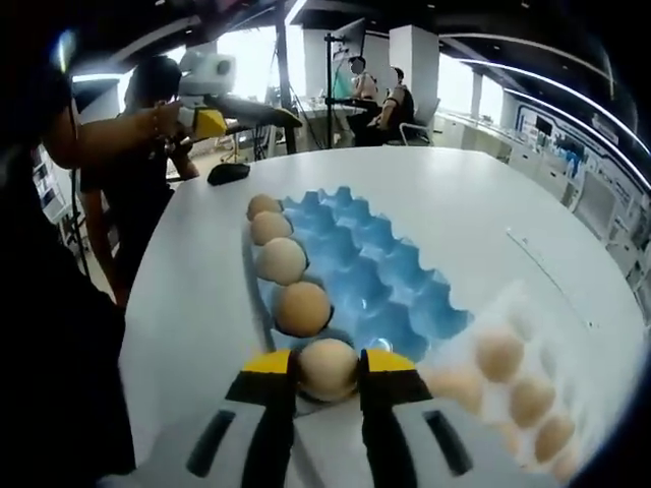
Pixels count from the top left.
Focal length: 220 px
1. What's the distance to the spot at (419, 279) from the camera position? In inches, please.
7.0 in.
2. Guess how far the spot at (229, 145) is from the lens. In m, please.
3.350 m.
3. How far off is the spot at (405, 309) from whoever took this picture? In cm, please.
14.5 cm.
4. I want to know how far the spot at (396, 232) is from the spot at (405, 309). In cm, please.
14.3 cm.
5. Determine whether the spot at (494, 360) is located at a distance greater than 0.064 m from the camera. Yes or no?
Yes.
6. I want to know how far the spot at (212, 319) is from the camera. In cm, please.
17.3 cm.
